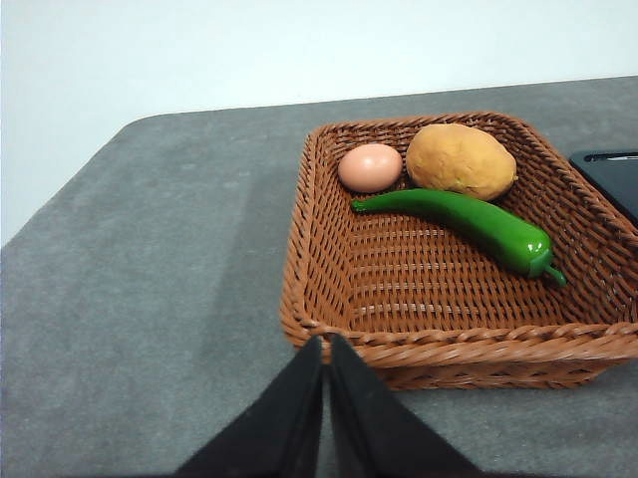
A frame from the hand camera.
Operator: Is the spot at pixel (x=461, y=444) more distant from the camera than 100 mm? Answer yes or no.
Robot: Yes
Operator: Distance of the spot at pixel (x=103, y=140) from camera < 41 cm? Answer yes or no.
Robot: No
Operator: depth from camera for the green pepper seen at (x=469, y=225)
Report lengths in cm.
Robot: 32.2 cm
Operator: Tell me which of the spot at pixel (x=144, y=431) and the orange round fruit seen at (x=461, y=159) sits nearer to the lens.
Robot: The spot at pixel (x=144, y=431)
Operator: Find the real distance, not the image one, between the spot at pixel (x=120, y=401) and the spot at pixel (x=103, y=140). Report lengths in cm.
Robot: 57.6 cm
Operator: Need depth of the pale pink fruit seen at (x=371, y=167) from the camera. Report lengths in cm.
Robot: 39.8 cm
